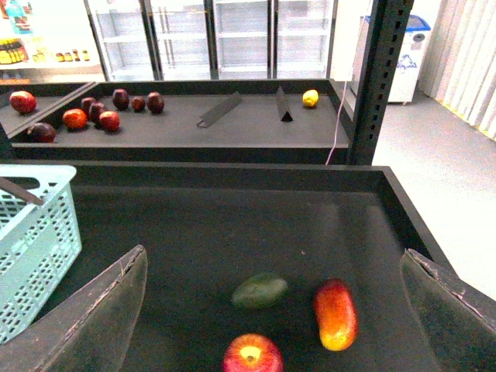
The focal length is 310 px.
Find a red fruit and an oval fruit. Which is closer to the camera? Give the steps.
Red fruit: pixel (252, 353), depth ≈ 40.9 cm
Oval fruit: pixel (333, 304), depth ≈ 47.3 cm
Compare the depths: 40.9 < 47.3
Closer: red fruit
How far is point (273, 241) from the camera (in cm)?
67.1
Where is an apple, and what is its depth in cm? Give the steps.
Location: (109, 118)
Opposite edges: (99, 121), (119, 121)
Size in the image = 119 - 99 = 20 px
Physical size ≈ 7.5 cm
Depth = focal length * physical size / size in the image = 310 * 7.5 / 20 = 116.2 cm
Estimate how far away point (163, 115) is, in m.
1.306
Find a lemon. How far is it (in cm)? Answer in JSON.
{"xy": [311, 97], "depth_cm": 131.0}
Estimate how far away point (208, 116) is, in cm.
123.8
